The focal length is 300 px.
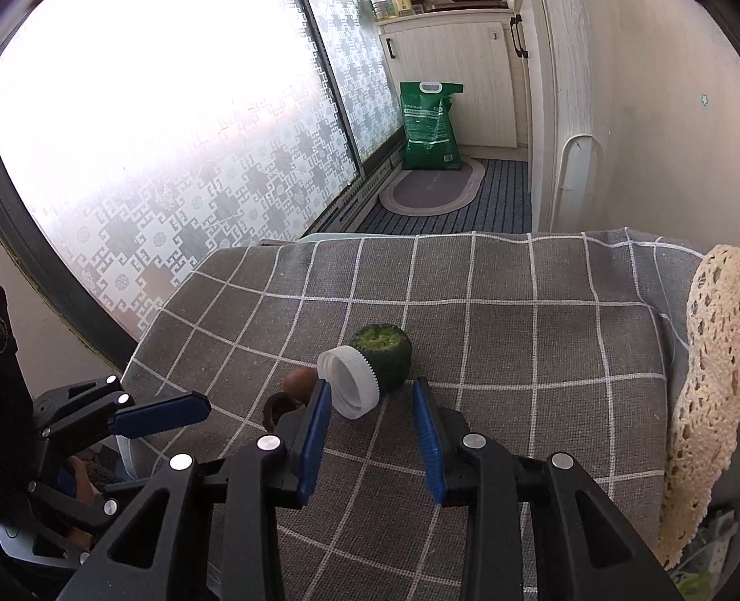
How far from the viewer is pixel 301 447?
0.249 feet

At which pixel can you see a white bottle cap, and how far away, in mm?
(355, 381), 113 mm

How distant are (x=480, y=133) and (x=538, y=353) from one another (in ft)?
4.438

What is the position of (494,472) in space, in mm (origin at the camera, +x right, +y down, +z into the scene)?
(32, 44, 63)

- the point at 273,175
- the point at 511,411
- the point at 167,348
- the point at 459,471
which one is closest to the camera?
the point at 459,471

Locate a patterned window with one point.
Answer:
[177,150]

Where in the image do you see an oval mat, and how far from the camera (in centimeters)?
(433, 186), 112.3 centimeters

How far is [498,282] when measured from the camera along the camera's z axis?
0.446 feet

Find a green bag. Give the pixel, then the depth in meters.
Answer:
(428,126), 1.107 meters

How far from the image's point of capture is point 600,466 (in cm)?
7.0

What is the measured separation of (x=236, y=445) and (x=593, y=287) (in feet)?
0.613

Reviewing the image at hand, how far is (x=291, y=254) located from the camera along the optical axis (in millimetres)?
195

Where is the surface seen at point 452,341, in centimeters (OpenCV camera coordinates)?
(3.8, 1.9, 13.3)

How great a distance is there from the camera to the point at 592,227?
0.389 meters

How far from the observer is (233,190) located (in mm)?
589

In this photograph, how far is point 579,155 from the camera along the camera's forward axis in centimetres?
33.4

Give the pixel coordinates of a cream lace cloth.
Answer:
(713, 369)

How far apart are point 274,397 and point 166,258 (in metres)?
0.509

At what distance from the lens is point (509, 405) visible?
0.348 ft

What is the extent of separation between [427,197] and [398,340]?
105.4 centimetres

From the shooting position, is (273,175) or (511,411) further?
(273,175)

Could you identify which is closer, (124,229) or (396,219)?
(124,229)
